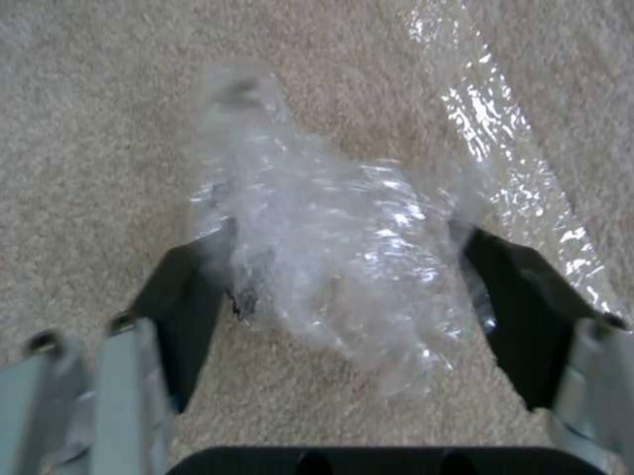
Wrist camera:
How far away from the viewer does pixel (512, 60) sit? (Unit: metres) Leave out the unit.
Answer: 0.185
How much more distant than pixel (228, 437) is pixel (620, 200)? (Unit: metres) Leave out the unit.
Answer: 0.036
Distance of pixel (446, 431) from the lens? (Unit: metres) Leave out the unit.
Answer: 0.152
I need the actual distance from pixel (50, 309) to pixel (512, 60), not the on-screen one. (Unit: metres) Leave out the unit.
Answer: 0.255
Is pixel (174, 202) less than 0.3 metres from the camera? Reply YES or NO.
Answer: YES
Looking at this photo, what's the depth of pixel (50, 309)? (Unit: metres) Leave out the unit.
Answer: 0.139
Give the 3D distance separating pixel (620, 200) and pixel (78, 70). (Unit: metres) Leave out the unit.
Answer: 0.287
